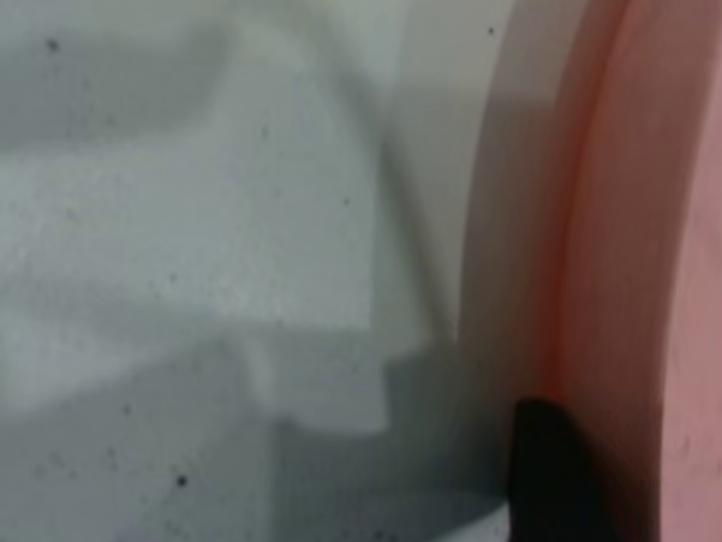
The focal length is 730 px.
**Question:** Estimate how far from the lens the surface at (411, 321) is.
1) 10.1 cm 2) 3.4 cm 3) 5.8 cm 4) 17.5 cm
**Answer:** 1

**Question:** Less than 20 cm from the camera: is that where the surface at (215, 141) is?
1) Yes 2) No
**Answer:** 1

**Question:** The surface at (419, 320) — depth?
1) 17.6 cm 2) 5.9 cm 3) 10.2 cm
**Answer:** 3

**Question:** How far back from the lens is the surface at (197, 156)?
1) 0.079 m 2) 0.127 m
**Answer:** 1

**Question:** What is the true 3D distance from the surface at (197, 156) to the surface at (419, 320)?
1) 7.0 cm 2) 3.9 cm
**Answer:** 2

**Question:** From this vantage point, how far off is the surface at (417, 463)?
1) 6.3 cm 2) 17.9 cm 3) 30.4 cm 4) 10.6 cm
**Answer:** 4

